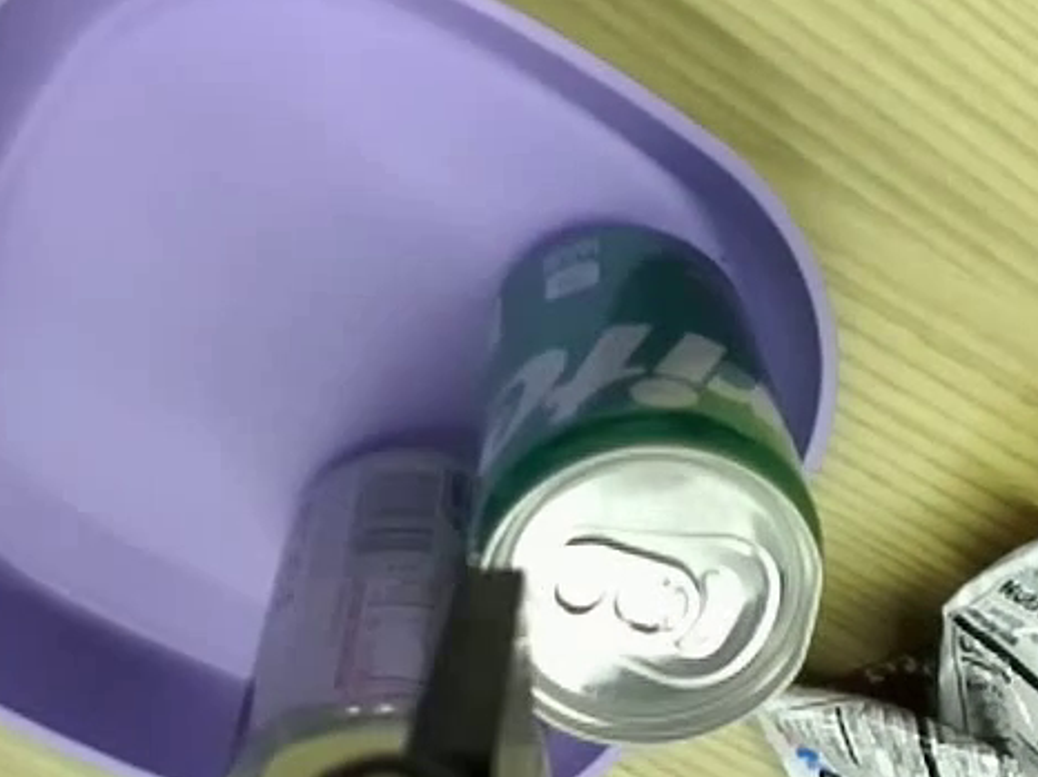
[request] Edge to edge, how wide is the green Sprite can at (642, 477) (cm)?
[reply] 5.2 centimetres
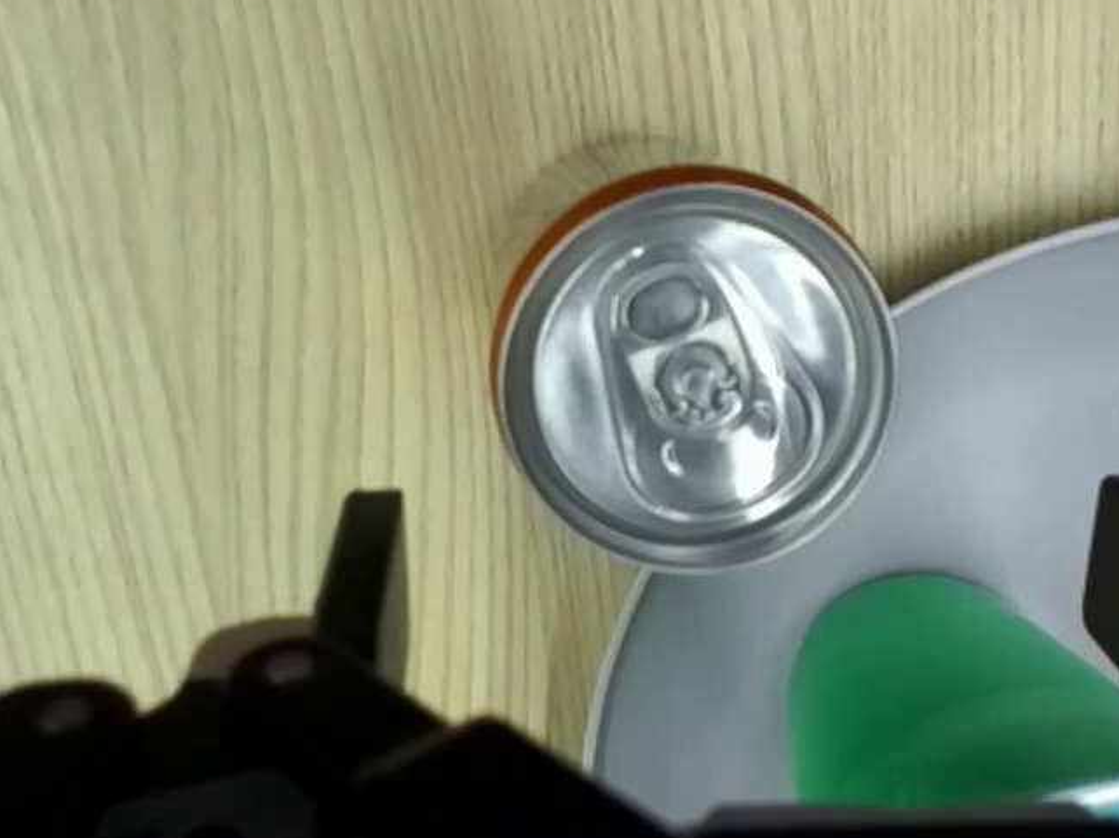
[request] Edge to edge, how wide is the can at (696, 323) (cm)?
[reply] 5.4 centimetres
